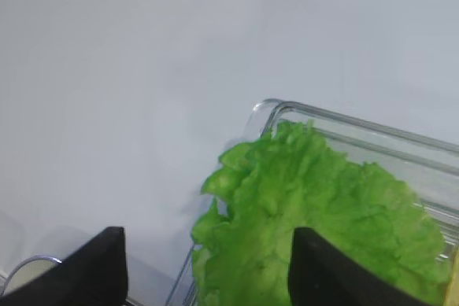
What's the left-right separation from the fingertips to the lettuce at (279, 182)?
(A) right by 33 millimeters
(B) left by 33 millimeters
A
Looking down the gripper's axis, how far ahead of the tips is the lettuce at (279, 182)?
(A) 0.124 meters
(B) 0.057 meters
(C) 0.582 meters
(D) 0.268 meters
B
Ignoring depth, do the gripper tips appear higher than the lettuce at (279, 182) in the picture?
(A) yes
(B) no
B
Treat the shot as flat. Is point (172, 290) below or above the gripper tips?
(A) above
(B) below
B
